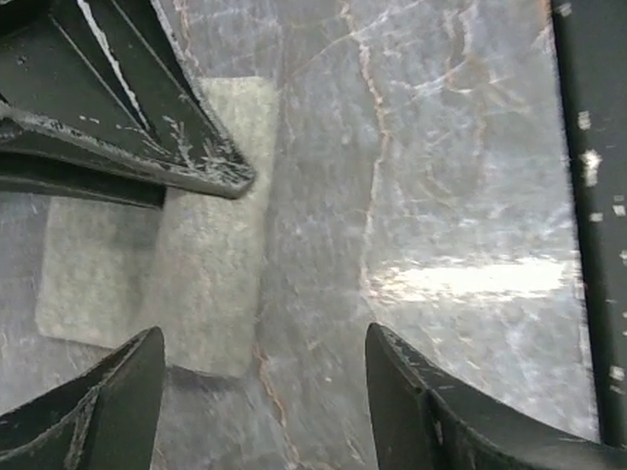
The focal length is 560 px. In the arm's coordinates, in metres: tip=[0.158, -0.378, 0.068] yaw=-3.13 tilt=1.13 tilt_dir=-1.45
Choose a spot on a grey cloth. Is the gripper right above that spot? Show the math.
Grey cloth: at (126, 269)
Spot straight below the gripper: (300, 360)
Offset right in the image ≈ -0.066 m
Offset up in the image ≈ 0.035 m
Image right, in the arm's axes = (cos(yaw), sin(yaw)) = (cos(-3.13), sin(-3.13)) = (-1.000, -0.012)
Image up, in the arm's axes = (-sin(yaw), cos(yaw)) = (0.012, -1.000)
Move = offset right · image right + offset up · image up = -0.066 · (-1.000, -0.012) + 0.035 · (0.012, -1.000) = (0.066, -0.034) m
Target = tip + move = (0.158, -0.378) + (0.066, -0.034) = (0.224, -0.412) m
Length of the move = √(0.066² + (-0.034)²) = 0.074 m
Lined up (within 0.02 m)? 0.074 ≥ 0.02, so no
